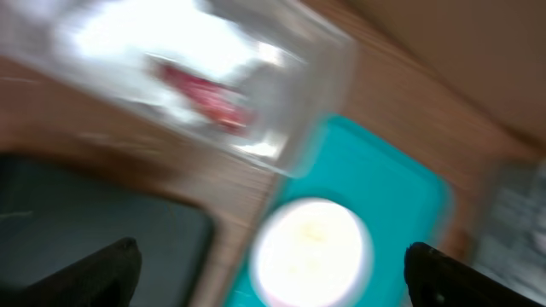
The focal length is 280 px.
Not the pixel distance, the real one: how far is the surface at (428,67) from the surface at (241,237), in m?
The distance is about 0.424 m.
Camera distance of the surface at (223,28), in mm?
The surface at (223,28) sits about 369 mm away.
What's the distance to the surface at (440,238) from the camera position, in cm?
48.6 cm, roughly.
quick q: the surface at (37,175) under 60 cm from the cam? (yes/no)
yes
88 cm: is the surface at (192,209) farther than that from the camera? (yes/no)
no
